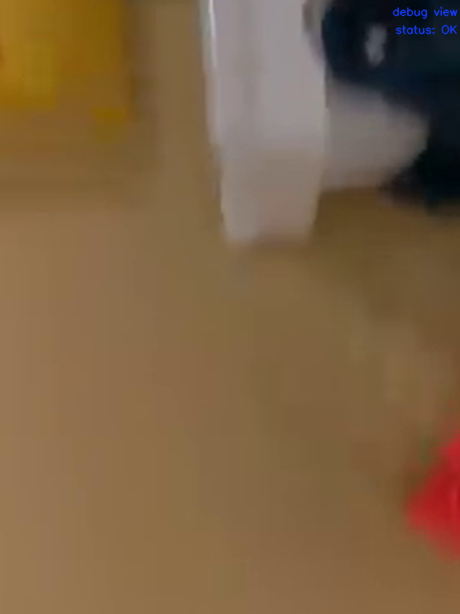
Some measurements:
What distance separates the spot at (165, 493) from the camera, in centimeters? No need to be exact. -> 14 centimetres
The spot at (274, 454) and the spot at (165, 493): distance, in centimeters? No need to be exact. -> 2 centimetres
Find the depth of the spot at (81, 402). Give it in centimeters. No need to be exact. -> 15 centimetres
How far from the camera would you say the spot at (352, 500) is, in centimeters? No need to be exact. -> 14 centimetres
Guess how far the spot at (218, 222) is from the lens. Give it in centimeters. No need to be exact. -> 15 centimetres
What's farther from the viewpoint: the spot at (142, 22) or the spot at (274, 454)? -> the spot at (142, 22)
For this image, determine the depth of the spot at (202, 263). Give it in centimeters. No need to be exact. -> 15 centimetres
